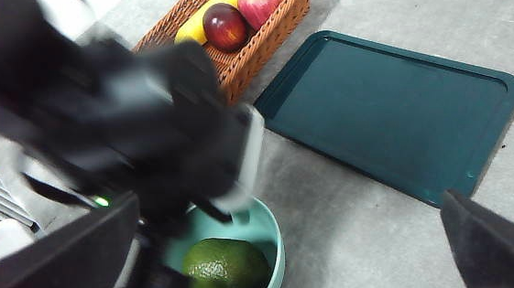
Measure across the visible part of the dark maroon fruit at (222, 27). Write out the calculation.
Real size ≈ 5.7 cm
Edge pixels: (206, 37), (243, 17)
Size in pixels = sqrt((243 - 206)^2 + (37 - 17)^2) = 42 px
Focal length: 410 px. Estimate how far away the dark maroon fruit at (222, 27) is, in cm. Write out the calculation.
Distance from the camera = focal length * real size / size in pixels = 410 * 5.7 / 42 = 55.6 cm
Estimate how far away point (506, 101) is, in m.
0.401
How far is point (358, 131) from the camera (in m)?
0.443
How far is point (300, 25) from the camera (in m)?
0.593
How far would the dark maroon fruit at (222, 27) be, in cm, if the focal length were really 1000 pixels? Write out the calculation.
Distance from the camera = focal length * real size / size in pixels = 1000 * 5.7 / 42 = 135.7 cm
